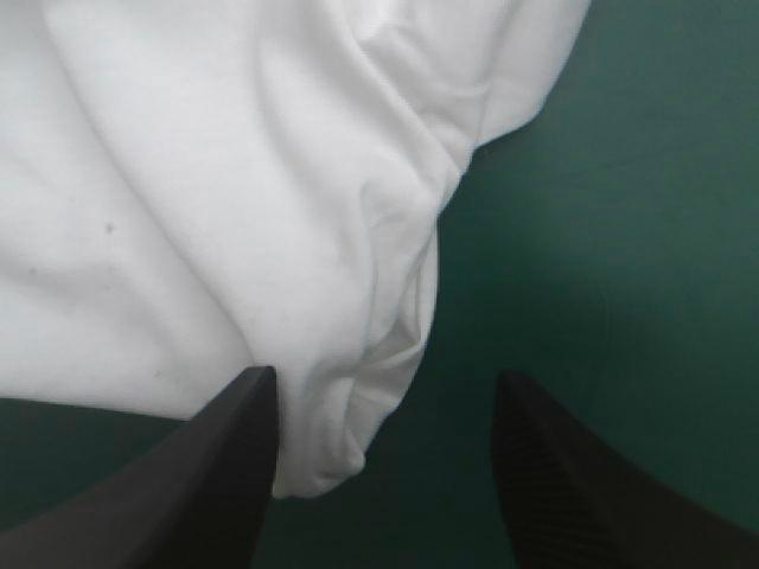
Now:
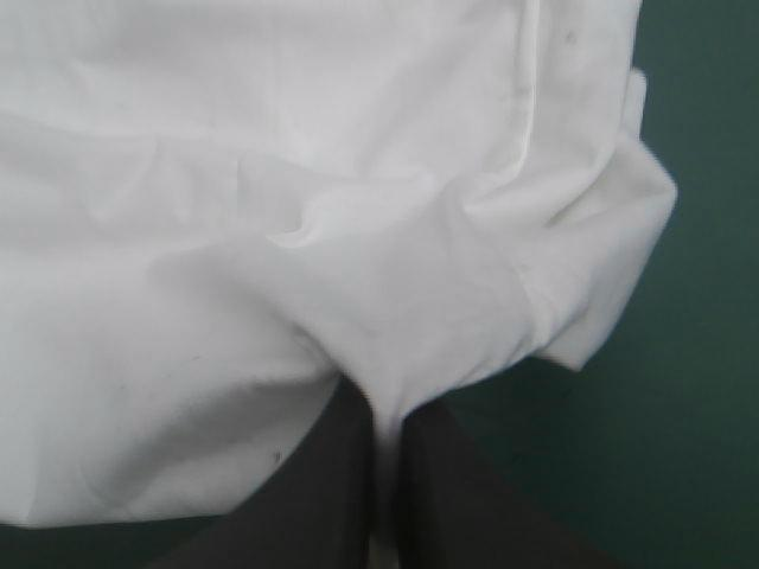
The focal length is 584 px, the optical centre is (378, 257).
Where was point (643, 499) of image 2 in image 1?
[595, 286]
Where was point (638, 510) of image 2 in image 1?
[588, 303]
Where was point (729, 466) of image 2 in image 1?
[724, 222]
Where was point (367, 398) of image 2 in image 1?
on the gripper
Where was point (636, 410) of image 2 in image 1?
[583, 153]
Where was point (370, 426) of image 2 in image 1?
on the gripper
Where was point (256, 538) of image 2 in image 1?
on the gripper
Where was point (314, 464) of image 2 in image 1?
on the gripper
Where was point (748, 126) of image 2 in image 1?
out of view
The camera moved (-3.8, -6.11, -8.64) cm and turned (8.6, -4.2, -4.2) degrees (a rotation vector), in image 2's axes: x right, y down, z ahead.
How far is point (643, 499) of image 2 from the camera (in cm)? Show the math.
Same point in image 1: (595, 286)
Lens distortion: small
Without the rotation = (595, 286) rotated by (-8.6, 4.2, 4.2) degrees = (644, 396)
Parallax in y = 396 - 499 = -103 px
Pixels from centre = 396 - 257 = 139 px
Depth = (focal length * move down - pixels from centre * move ahead) / parallax = (584 * (-6.11) - 139 * (-8.64)) / (-103) = (-3568.24 - (-1200.96)) / (-103) = -2367.28 / (-103) = 23.0 cm
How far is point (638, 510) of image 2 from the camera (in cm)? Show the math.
Same point in image 1: (588, 303)
Lens distortion: small
Without the rotation = (588, 303) rotated by (-8.6, 4.2, 4.2) degrees = (637, 414)
Parallax in y = 414 - 510 = -96 px
Pixels from centre = 414 - 257 = 157 px
Depth = (focal length * move down - pixels from centre * move ahead) / parallax = (584 * (-6.11) - 157 * (-8.64)) / (-96) = (-3568.24 - (-1356.48)) / (-96) = -2211.76 / (-96) = 23.0 cm
